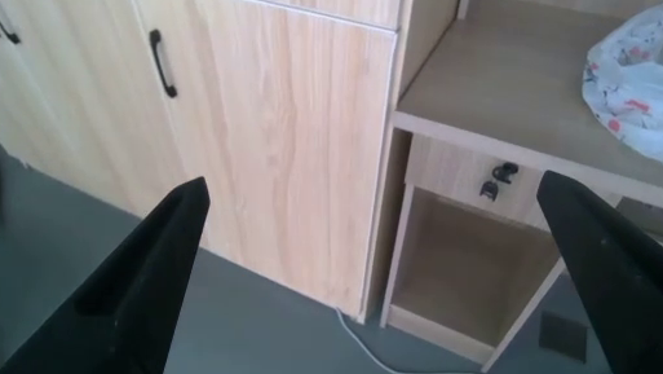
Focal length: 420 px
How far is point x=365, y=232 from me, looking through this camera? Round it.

79 cm

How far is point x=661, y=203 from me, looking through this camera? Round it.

51 cm

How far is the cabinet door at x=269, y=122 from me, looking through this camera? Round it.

71 cm

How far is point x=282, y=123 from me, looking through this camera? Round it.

70 cm

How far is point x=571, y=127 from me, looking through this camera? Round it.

57 cm

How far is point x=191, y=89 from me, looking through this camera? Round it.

74 cm

